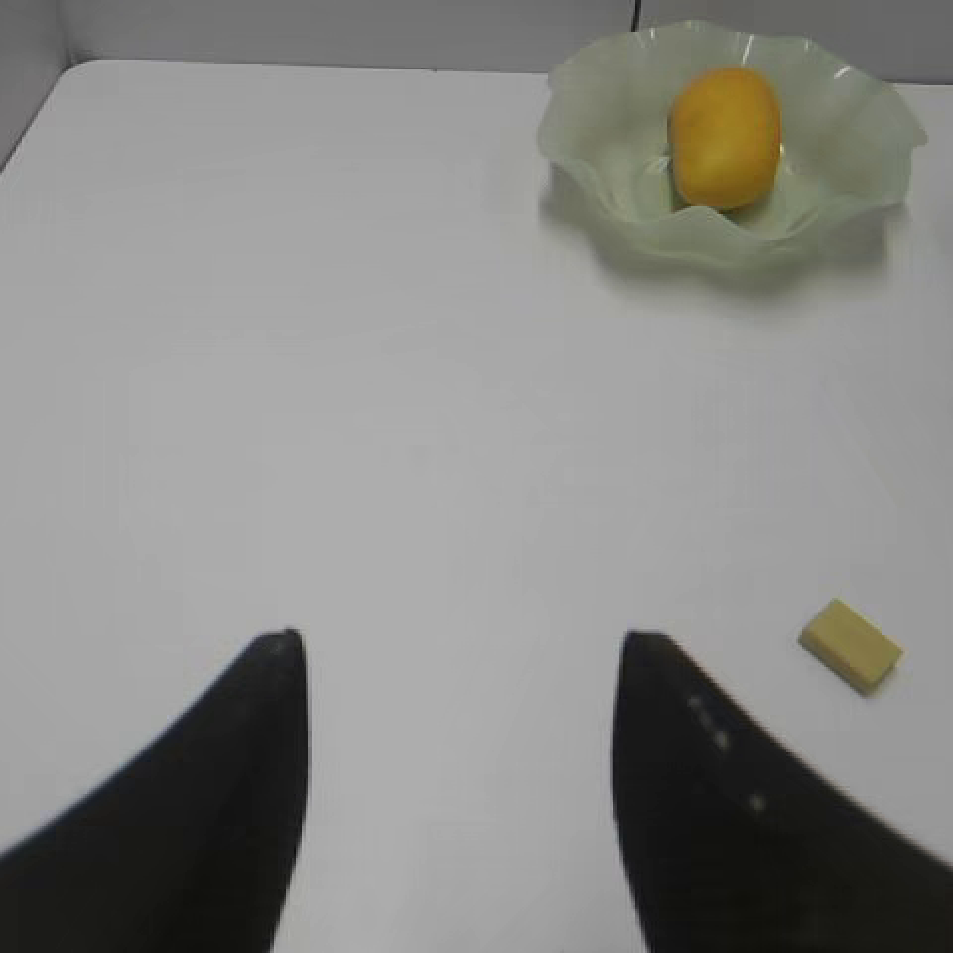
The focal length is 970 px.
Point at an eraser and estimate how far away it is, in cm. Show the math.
Location: (836, 636)
Edges: (832, 668), (869, 623)
Span in the image = √((869 − 832)² + (668 − 623)²) = 58 px
Actual span ≈ 2.3 cm
Depth = focal length × actual span ÷ span in the image = 970 × 2.3 ÷ 58 = 38.5 cm
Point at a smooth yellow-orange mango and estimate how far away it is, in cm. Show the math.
Location: (725, 120)
Edges: (670, 138), (779, 138)
Span in the image = 779 − 670 = 109 px
Actual span ≈ 6.0 cm
Depth = focal length × actual span ÷ span in the image = 970 × 6.0 ÷ 109 = 53.4 cm
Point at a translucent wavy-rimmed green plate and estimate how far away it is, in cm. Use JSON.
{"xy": [848, 130], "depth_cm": 58.1}
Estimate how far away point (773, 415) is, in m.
0.47
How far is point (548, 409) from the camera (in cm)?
47.7
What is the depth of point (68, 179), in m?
0.60
